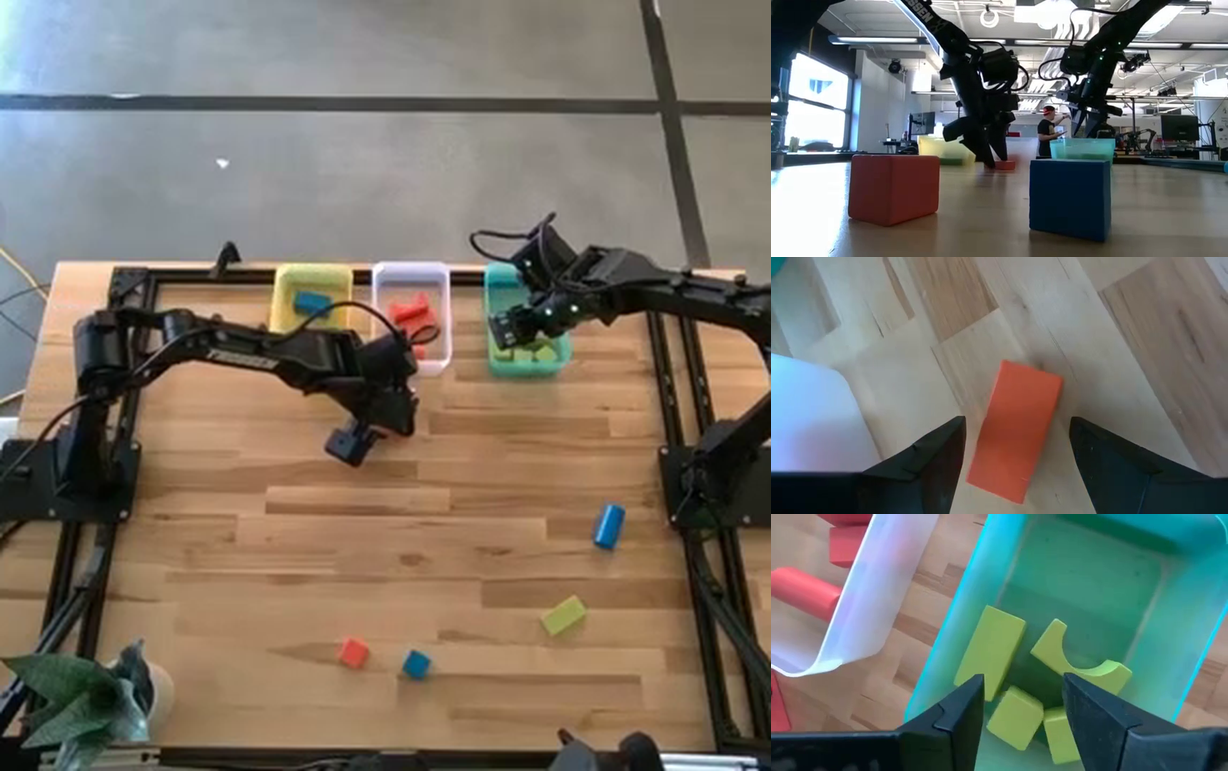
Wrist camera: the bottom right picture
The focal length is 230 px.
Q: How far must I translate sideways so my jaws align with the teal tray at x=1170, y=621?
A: 10.4 cm to the right.
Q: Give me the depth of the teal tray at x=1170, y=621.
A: 15.6 cm.
